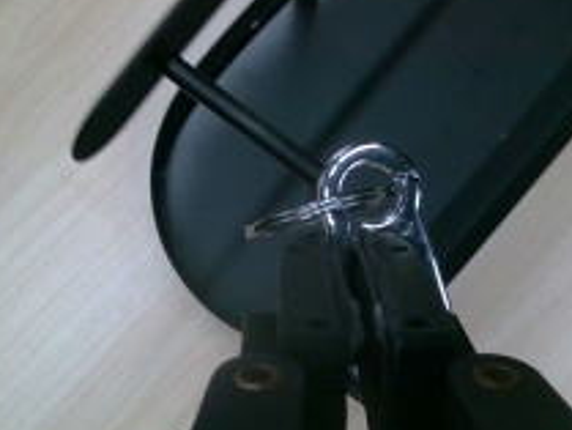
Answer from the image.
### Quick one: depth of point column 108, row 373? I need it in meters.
0.288 meters.

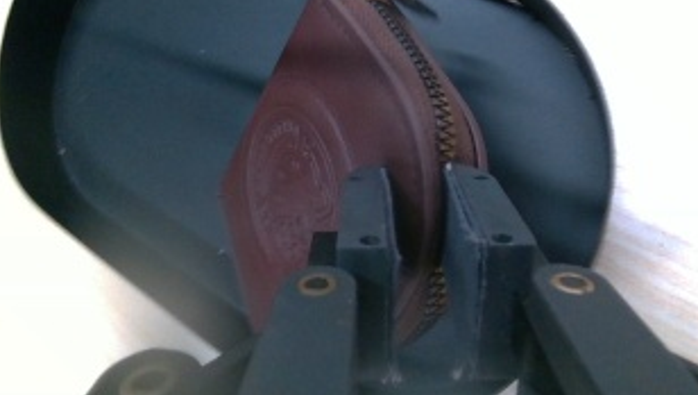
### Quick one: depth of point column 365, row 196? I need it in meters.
0.097 meters.

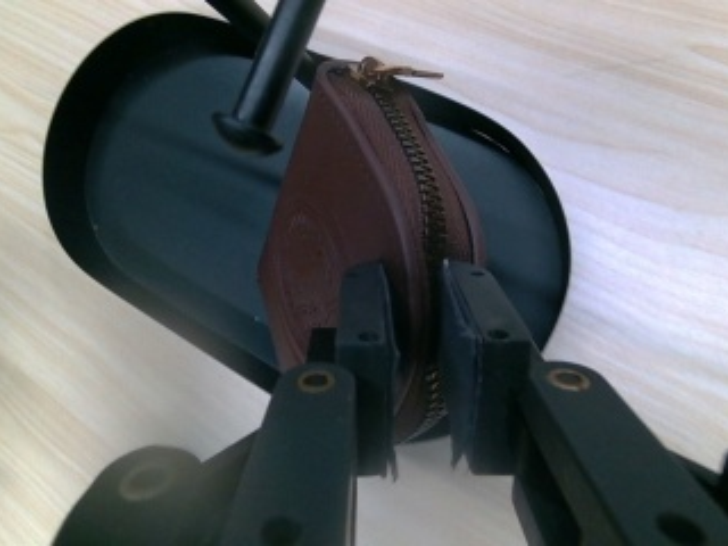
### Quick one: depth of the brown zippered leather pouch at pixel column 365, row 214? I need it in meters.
0.123 meters.

